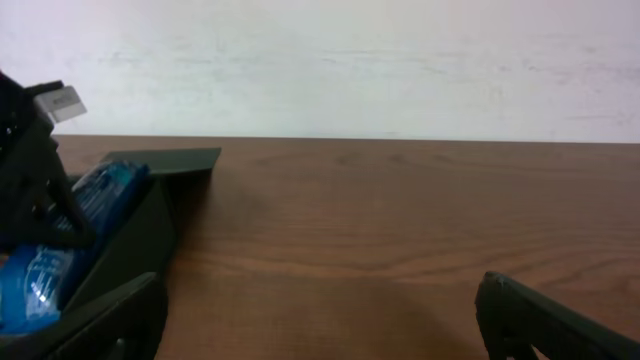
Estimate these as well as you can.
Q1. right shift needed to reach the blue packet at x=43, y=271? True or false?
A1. False.

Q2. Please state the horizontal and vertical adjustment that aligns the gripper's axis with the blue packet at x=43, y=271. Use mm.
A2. Left: 183mm, down: 74mm.

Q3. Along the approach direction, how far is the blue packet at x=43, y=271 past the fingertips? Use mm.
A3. Approximately 96mm.

